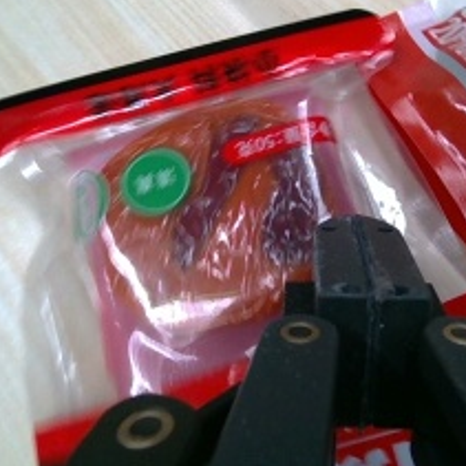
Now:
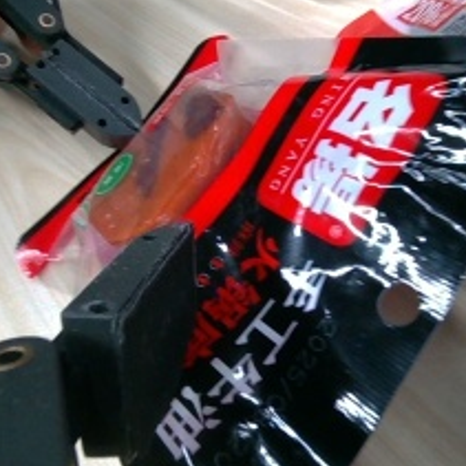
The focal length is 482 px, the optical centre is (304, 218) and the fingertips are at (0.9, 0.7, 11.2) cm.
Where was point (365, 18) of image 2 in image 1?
[387, 20]
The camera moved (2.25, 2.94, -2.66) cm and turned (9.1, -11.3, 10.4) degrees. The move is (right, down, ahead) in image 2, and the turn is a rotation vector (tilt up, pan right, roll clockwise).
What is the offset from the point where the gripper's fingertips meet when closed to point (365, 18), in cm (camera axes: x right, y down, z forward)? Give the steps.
Match in image 1: (387, 20)
Lens distortion: small
With the camera's turn undone = (387, 20) rotated by (-9.1, 11.3, -10.4) degrees = (451, 78)
Shift in x = 451 - 365 = 86 px
Pixels from centre = 451 - 304 = 147 px
Depth = (focal length * move right - pixels from centre * move ahead) / shift = (482 * 2.25 - 147 * (-2.66)) / 86 = (1084.5 - (-391.02)) / 86 = 1475.52 / 86 = 17.2 cm
Right of the camera = (x - centre x) * depth / focal length = (365 - 304) * 17.2 / 482 = 2.2 cm
Down from the camera = (y - centre y) * depth / focal length = (18 - 218) * 17.2 / 482 = -7.1 cm
Offset = (right, down, depth) - fingertips = (2.2, -7.1, 17.2) - (0.9, 0.7, 11.2) = (1.3, -7.8, 6.0) cm
Between the fingers? no
